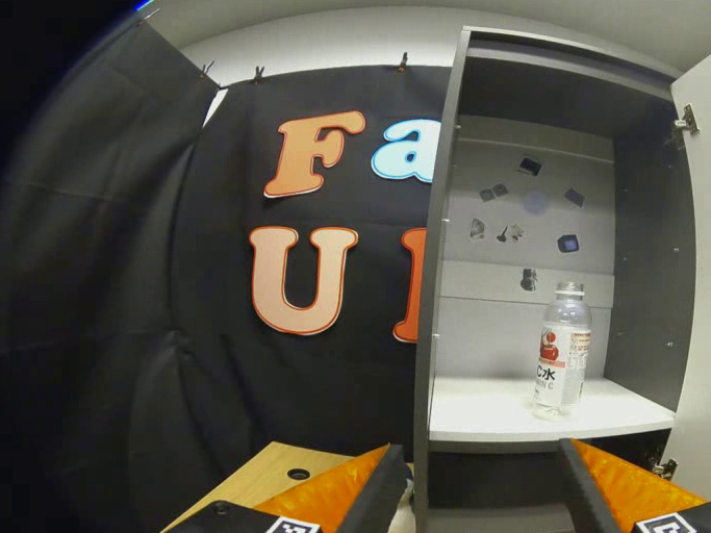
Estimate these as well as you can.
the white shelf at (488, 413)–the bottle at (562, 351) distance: 13 cm.
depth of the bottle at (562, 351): 32 cm.
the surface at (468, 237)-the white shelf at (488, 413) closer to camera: The white shelf at (488, 413).
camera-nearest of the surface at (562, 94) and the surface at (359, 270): The surface at (562, 94).
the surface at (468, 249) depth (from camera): 59 cm.
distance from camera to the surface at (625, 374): 40 cm.
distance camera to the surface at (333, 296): 82 cm.
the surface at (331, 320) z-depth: 81 cm.
